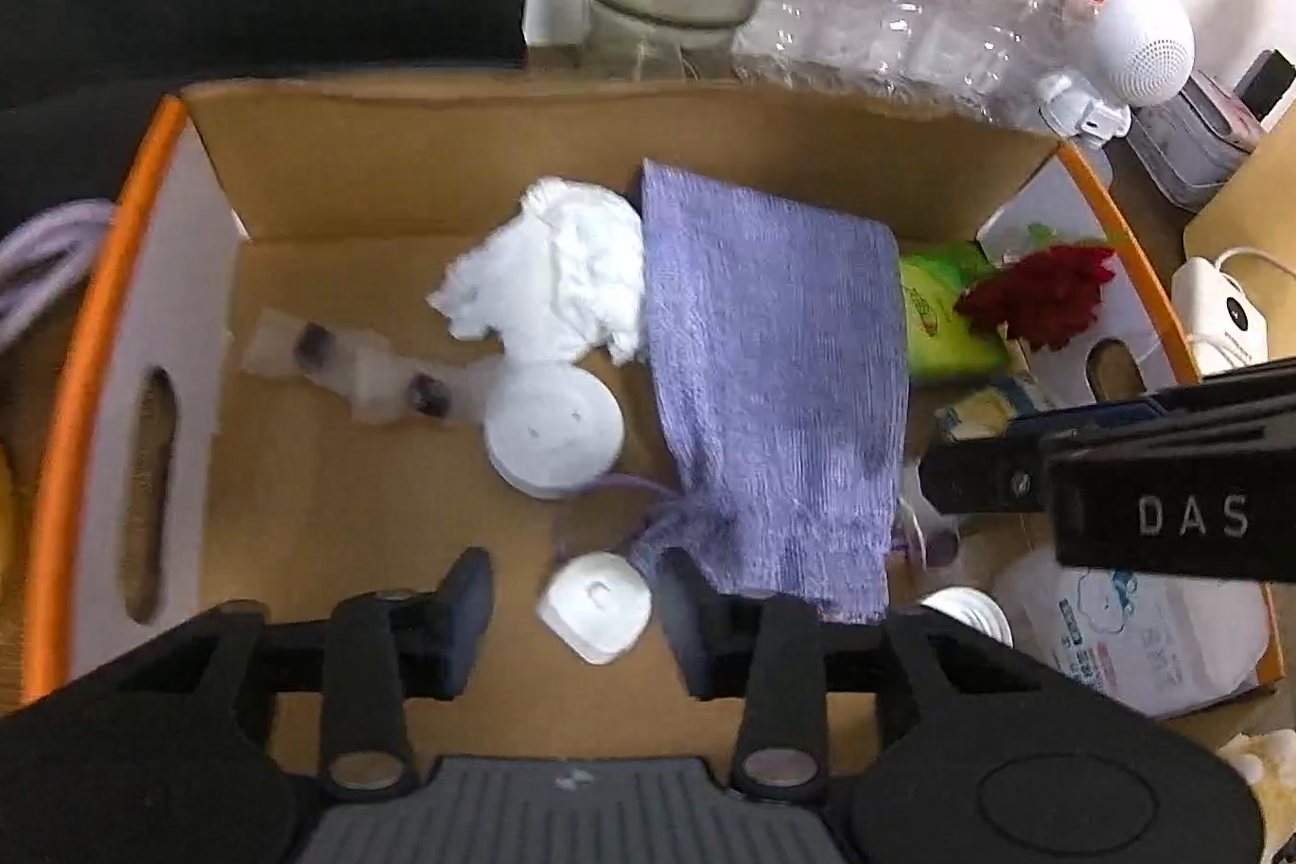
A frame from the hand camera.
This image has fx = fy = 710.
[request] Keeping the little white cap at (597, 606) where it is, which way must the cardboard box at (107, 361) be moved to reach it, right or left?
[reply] right
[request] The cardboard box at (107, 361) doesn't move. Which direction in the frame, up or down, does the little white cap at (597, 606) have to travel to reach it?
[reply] up
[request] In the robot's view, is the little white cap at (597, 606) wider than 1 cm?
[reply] yes
